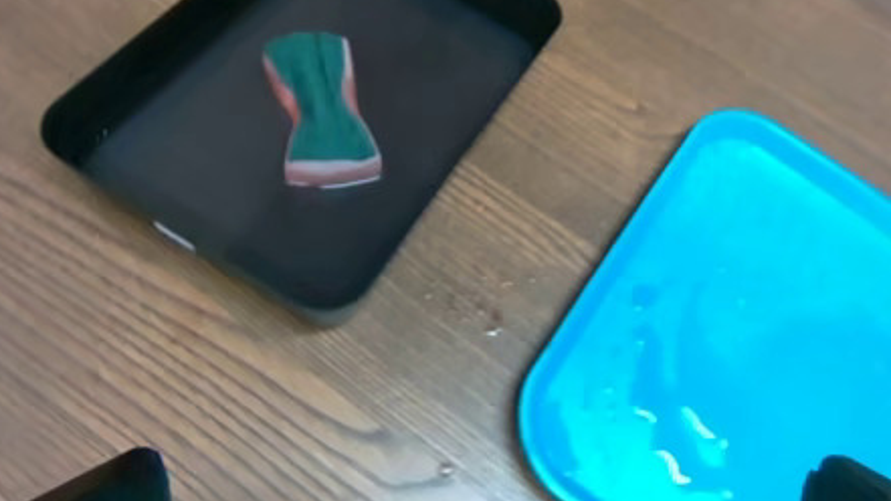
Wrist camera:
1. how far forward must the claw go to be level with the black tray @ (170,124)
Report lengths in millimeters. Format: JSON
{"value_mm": 297}
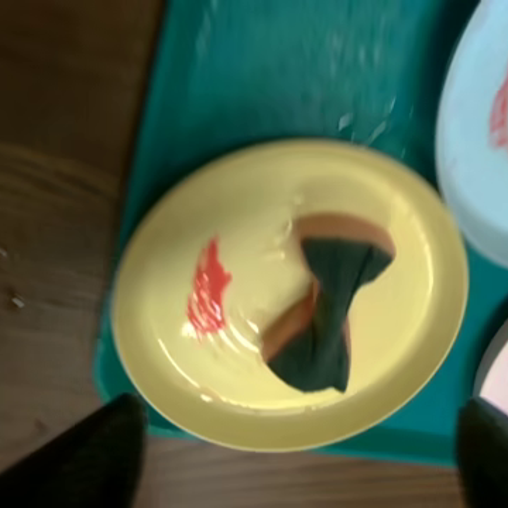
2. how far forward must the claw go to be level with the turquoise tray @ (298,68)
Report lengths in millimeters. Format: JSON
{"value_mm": 155}
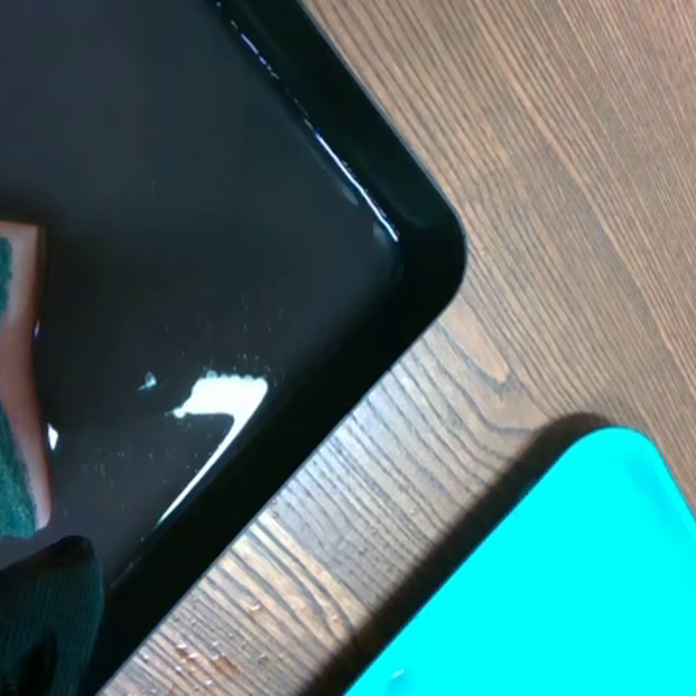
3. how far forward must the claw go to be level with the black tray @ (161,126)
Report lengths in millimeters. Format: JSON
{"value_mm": 150}
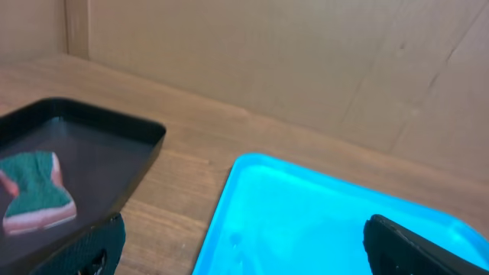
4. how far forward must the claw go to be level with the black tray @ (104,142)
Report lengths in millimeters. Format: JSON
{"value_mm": 257}
